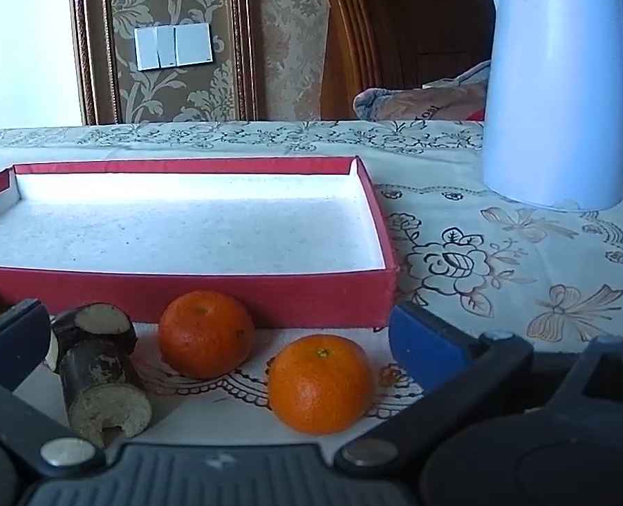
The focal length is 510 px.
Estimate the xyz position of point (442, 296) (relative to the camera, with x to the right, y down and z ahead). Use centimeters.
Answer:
(7.7, 2.7, 29.5)

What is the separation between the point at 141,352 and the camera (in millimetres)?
243

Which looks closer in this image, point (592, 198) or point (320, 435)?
point (320, 435)

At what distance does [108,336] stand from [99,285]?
0.047m

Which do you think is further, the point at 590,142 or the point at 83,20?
the point at 83,20

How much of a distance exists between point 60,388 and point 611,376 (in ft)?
0.723

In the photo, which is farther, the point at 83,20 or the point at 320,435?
the point at 83,20

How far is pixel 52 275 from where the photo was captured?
0.247 m

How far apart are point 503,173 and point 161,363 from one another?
336 millimetres

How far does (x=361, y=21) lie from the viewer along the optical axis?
121.7 cm

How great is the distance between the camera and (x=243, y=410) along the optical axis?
0.214 m

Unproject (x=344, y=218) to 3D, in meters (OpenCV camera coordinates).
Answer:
(0.025, -0.026, 0.390)

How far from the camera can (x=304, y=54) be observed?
4.227 feet

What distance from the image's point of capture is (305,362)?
0.651ft

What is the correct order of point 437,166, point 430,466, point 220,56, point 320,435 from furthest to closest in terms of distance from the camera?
point 220,56
point 437,166
point 320,435
point 430,466

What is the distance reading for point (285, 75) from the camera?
4.162 ft

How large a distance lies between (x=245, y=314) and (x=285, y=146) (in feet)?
1.228

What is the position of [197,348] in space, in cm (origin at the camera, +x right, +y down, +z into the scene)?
(-4.9, 4.3, 22.0)

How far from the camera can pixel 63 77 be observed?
915 mm

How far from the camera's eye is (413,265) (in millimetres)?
329

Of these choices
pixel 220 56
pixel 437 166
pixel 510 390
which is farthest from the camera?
pixel 220 56

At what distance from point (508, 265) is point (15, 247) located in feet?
1.151

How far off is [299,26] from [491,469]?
134.1 centimetres
